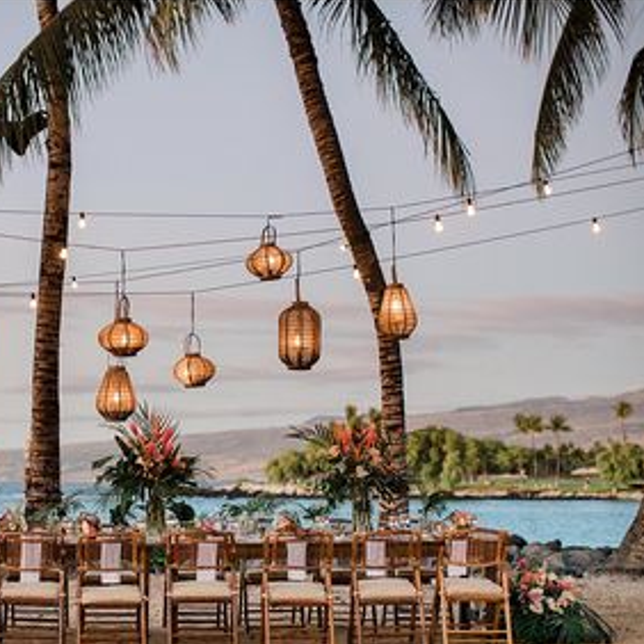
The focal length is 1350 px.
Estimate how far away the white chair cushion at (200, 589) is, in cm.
782.0
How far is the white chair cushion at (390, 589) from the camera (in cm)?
789.5
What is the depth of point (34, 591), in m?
7.746
